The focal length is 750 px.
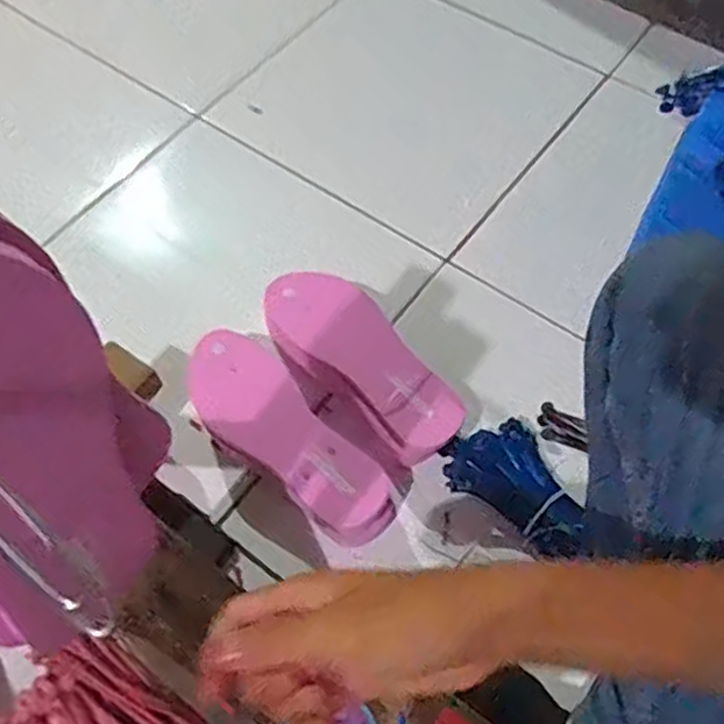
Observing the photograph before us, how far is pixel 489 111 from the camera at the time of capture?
3.621 ft

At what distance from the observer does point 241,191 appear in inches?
38.25

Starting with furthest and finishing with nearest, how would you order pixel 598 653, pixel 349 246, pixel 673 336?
pixel 349 246
pixel 673 336
pixel 598 653

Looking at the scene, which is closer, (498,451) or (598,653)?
(598,653)

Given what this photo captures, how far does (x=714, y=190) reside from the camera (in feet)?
2.066

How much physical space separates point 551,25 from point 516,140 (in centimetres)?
17.3

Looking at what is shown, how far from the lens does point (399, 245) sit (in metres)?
0.896

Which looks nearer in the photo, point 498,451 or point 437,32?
point 498,451

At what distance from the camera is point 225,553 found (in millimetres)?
706

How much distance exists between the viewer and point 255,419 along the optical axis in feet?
2.248

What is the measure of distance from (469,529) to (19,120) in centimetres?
78.4

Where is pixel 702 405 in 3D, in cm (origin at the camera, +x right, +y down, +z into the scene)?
(20.0, 2.6, 44.2)

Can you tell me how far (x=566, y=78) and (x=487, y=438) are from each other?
1.857 feet

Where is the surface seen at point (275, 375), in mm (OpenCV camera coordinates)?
(-84, 13, 730)

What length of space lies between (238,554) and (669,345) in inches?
17.09

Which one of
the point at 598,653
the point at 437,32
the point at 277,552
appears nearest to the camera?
the point at 598,653

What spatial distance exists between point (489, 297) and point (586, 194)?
0.168 meters

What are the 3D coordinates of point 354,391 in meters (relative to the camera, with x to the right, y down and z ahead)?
(-0.007, 0.028, 0.720)

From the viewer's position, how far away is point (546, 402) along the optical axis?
77.0 centimetres

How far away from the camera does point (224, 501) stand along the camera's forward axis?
73.4 centimetres

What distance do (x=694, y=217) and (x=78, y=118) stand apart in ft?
2.559

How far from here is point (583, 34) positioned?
1.085 m
